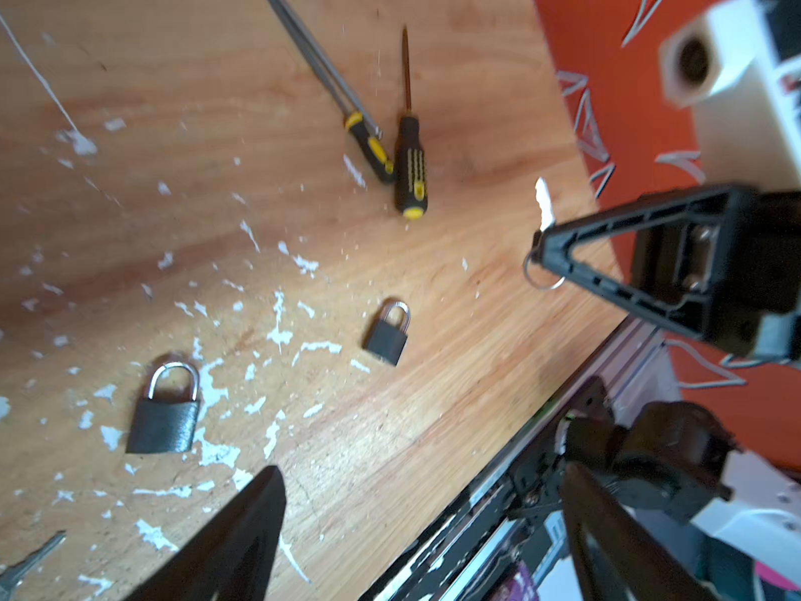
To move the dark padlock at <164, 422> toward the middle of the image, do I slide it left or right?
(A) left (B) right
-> (B)
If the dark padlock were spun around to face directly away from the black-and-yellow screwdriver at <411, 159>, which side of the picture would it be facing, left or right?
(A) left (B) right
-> (A)
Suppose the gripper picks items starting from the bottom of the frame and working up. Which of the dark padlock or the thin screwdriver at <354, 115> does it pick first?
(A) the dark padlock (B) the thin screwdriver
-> (A)
